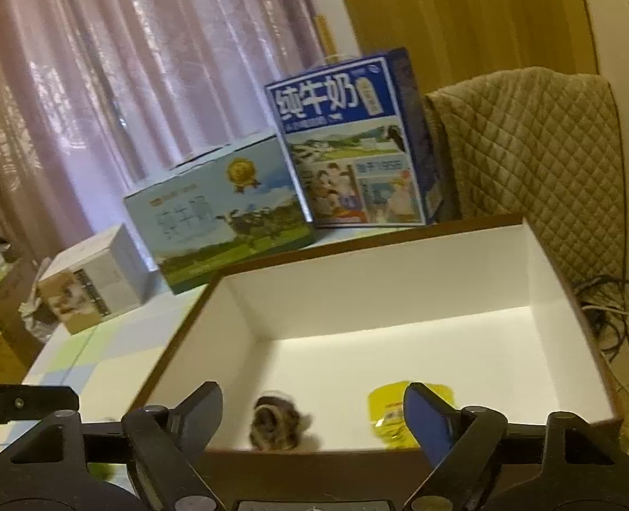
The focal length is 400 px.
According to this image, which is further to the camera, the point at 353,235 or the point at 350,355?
the point at 353,235

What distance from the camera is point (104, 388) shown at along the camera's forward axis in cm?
52.3

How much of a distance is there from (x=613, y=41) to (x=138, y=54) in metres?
1.548

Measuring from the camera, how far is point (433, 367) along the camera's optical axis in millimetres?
385

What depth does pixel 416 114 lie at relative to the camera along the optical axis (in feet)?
1.938

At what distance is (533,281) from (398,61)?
0.370 metres

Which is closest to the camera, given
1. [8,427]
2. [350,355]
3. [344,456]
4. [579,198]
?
[344,456]

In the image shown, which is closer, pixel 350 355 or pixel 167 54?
pixel 350 355

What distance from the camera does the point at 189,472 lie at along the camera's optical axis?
6.3 cm

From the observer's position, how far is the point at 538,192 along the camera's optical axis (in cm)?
69.4

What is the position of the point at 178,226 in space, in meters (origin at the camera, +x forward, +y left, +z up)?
(0.652, 0.228, 0.051)

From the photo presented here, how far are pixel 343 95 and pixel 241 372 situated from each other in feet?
1.379

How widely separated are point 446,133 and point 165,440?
0.684 meters

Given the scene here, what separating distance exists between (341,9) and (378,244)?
52.8 cm

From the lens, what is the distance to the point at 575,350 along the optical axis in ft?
0.786

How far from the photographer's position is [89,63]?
51.77 inches

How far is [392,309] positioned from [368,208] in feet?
0.881

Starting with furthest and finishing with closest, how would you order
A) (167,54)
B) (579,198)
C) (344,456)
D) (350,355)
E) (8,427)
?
1. (167,54)
2. (579,198)
3. (8,427)
4. (350,355)
5. (344,456)

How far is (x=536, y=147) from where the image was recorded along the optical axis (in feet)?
2.179

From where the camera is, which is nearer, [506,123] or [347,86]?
[347,86]

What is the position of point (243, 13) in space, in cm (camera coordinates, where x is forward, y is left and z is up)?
(131.0, 26.0, 91.6)

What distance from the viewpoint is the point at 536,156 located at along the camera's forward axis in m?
0.669

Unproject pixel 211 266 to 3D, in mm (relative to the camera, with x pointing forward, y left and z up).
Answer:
(694, 180, -17)
